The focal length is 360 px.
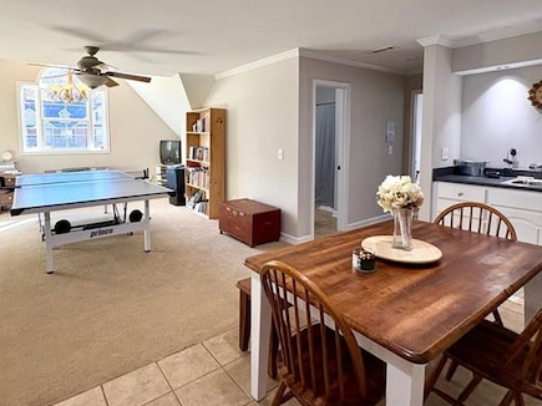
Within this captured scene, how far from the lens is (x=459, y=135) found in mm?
3915

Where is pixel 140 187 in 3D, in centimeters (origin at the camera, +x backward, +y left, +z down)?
(-391, 148, -18)

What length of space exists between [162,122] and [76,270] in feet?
16.2

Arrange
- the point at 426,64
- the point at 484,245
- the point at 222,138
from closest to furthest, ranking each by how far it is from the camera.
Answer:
the point at 484,245 → the point at 426,64 → the point at 222,138

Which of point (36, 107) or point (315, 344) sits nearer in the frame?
point (315, 344)

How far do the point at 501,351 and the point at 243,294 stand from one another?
125 cm

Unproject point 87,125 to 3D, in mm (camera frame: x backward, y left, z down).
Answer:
(-6811, 3666, -1553)

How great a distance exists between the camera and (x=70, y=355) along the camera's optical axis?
2.11m

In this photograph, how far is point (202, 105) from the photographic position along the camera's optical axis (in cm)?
585

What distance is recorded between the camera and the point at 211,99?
5708 millimetres

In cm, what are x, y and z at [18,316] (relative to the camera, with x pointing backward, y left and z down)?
(-251, 187, 84)

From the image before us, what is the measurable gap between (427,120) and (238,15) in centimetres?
206

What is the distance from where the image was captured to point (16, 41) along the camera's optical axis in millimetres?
3426

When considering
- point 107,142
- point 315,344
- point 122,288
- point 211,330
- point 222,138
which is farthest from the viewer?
point 107,142

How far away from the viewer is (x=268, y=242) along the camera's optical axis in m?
4.38

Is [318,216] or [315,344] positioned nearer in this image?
[315,344]

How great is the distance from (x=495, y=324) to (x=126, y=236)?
400cm

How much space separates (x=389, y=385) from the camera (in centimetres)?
117

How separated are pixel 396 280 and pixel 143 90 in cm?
643

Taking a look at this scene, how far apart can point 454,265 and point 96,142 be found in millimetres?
7005

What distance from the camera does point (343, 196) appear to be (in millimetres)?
4889

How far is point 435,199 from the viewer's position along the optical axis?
3657mm

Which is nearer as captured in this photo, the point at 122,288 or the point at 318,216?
the point at 122,288
